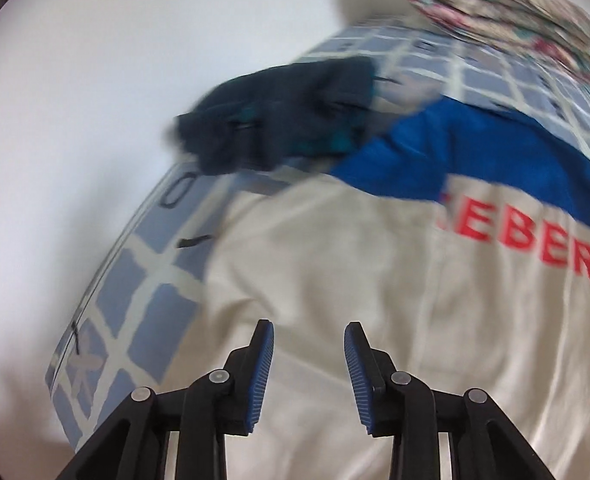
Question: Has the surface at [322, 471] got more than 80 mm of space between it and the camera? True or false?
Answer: true

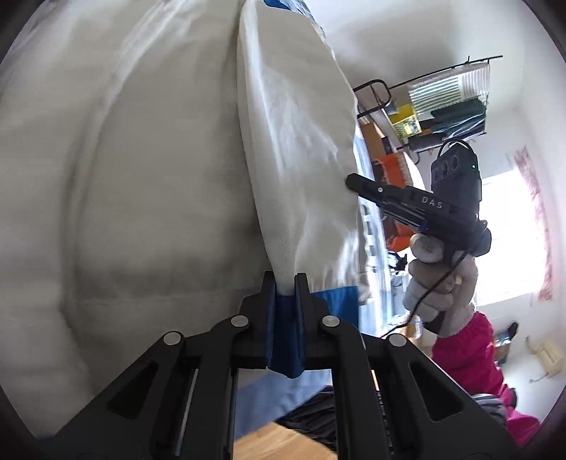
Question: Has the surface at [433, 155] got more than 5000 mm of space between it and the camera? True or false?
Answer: false

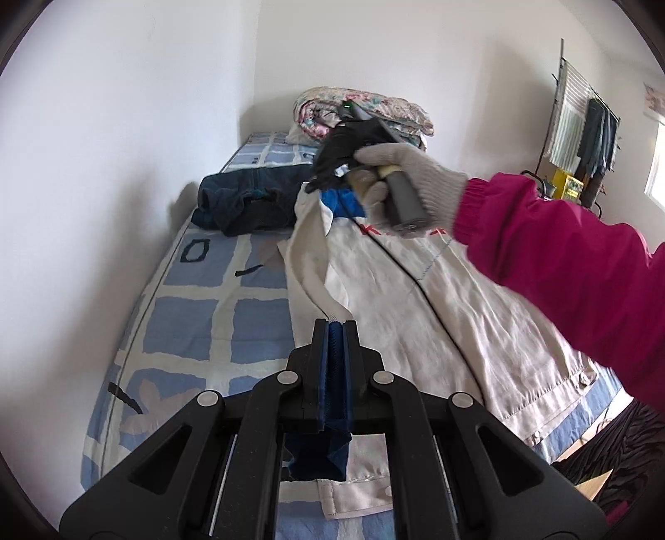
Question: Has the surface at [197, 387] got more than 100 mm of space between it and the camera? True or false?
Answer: true

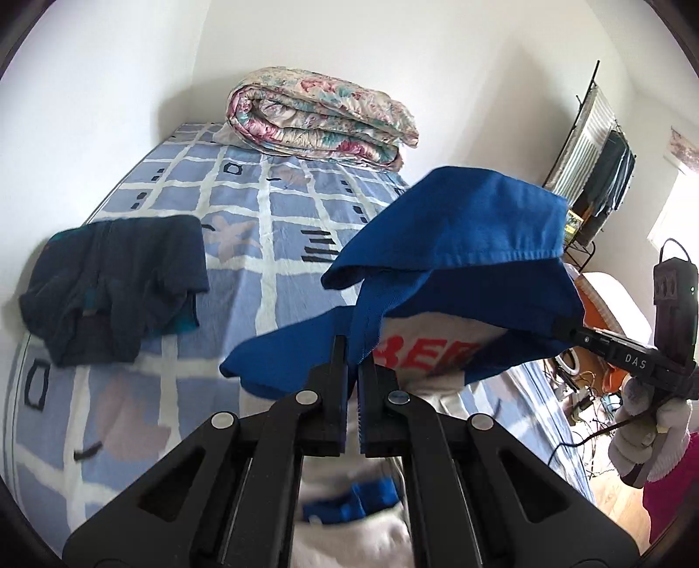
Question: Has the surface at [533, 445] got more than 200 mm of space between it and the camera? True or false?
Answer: true

